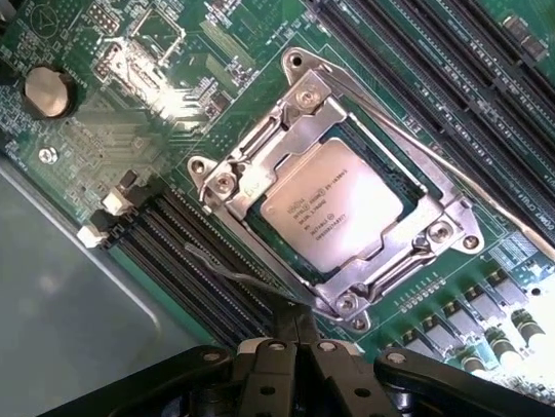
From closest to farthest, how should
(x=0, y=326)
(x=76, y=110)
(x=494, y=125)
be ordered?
(x=494, y=125) → (x=76, y=110) → (x=0, y=326)

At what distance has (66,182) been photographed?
0.176m

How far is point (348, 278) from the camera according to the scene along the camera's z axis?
0.160 meters

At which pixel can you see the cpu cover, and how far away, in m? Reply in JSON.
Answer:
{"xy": [312, 106], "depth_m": 0.143}

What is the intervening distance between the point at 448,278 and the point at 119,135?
5.71 inches

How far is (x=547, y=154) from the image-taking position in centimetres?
13.7

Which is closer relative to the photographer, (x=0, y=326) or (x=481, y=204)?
(x=481, y=204)

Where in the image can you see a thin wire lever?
[240,276]

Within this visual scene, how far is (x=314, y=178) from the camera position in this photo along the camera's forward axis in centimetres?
15.0

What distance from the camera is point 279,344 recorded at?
0.115 meters

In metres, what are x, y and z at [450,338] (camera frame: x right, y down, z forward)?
(0.068, 0.051, 0.162)

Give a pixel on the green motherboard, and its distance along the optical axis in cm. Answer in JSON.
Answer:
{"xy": [237, 15], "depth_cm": 14.4}

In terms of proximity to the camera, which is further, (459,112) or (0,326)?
(0,326)

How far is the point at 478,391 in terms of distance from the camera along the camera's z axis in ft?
0.290

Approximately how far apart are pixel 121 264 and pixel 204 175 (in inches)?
2.39

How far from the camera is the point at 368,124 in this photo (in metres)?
0.145

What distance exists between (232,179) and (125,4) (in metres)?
0.077

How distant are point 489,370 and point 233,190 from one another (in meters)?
0.129

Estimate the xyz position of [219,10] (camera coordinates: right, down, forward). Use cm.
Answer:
(-2.1, -7.2, 14.4)

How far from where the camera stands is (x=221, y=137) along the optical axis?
0.520ft
